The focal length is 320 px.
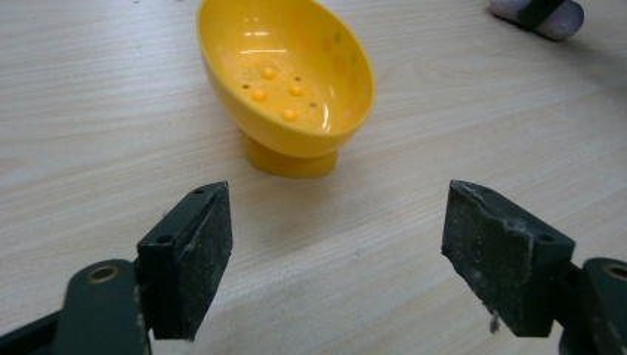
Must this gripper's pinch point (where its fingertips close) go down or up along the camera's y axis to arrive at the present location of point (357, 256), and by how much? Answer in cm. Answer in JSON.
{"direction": "down", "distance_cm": 3.1}

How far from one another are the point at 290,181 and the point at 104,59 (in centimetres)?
14.9

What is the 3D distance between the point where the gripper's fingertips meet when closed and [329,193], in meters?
0.061

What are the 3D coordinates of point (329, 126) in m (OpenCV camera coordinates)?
(0.008, -0.026, 0.166)

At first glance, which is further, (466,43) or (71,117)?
(466,43)

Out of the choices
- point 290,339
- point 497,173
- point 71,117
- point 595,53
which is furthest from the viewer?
point 595,53

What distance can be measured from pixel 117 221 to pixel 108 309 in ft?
0.345

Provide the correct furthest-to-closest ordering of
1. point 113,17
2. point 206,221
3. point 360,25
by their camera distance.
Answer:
1. point 360,25
2. point 113,17
3. point 206,221

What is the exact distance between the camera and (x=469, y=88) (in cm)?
26.3

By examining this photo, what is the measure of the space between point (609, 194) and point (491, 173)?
0.085 meters

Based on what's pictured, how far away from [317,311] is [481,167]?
0.471 ft

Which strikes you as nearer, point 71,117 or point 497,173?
point 71,117

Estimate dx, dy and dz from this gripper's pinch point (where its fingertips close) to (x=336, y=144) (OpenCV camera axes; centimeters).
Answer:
(0.0, -2.2, 2.2)

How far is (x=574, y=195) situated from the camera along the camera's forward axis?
20.7 cm

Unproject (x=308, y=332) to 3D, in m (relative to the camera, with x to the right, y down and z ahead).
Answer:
(-0.002, 0.063, 0.131)

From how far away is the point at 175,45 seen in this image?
0.229 meters

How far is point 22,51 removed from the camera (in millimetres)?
198

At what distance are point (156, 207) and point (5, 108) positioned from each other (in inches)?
4.12

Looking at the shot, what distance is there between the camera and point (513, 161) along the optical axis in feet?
0.712

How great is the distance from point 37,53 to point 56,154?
8.8 cm

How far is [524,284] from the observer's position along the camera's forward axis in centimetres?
6.8

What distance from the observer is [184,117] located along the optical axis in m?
0.188

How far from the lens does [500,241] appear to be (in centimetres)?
7.4

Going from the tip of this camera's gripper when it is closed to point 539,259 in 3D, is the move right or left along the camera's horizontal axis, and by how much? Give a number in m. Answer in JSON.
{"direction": "right", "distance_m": 0.037}

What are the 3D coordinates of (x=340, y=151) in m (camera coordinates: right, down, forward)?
(0.016, -0.016, 0.195)

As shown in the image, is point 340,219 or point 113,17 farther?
point 113,17

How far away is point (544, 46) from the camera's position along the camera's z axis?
340 mm
